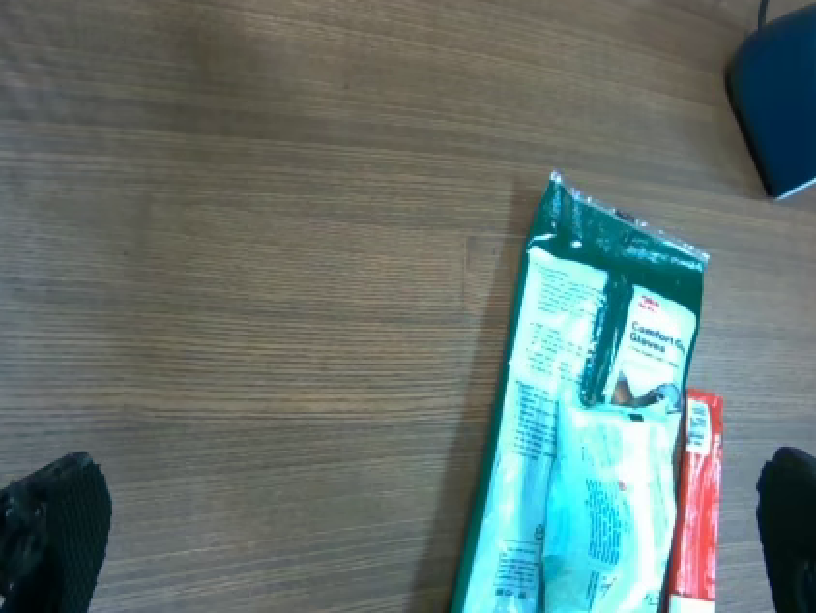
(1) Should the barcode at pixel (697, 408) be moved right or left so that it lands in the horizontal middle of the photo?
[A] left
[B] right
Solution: A
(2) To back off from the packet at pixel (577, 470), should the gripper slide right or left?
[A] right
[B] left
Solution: B
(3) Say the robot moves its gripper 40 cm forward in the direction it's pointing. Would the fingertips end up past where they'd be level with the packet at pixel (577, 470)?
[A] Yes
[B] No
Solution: A
